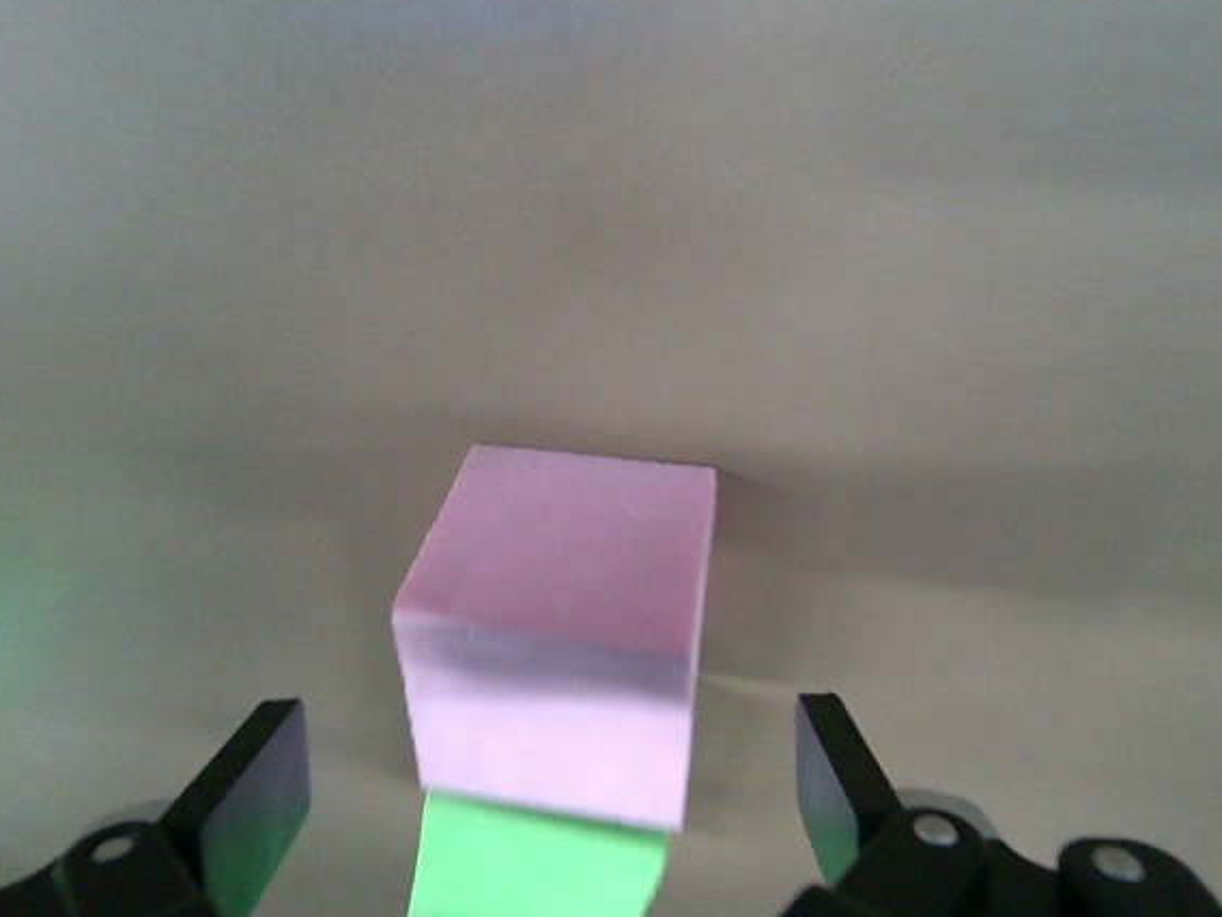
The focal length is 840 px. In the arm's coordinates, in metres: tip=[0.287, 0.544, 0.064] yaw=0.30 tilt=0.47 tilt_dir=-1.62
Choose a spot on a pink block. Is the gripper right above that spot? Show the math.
Pink block: at (558, 625)
Spot straight below the gripper: (559, 691)
Gap right in the picture ≈ 0.000 m
Gap up in the picture ≈ 0.016 m
Picture right, in the arm's axes = (cos(yaw), sin(yaw)) = (cos(0.30), sin(0.30)) = (0.955, 0.296)
Picture up, in the arm's axes = (-sin(yaw), cos(yaw)) = (-0.296, 0.955)
Move = gap right · picture right + gap up · picture up = 0.000 · (0.955, 0.296) + 0.016 · (-0.296, 0.955) = (-0.005, 0.015) m
New position = tip + move = (0.287, 0.544) + (-0.005, 0.015) = (0.282, 0.559) m
Distance to move = √((-0.005)² + 0.015²) = 0.016 m
Lined up (within 0.02 m)? 0.016 < 0.02, so yes
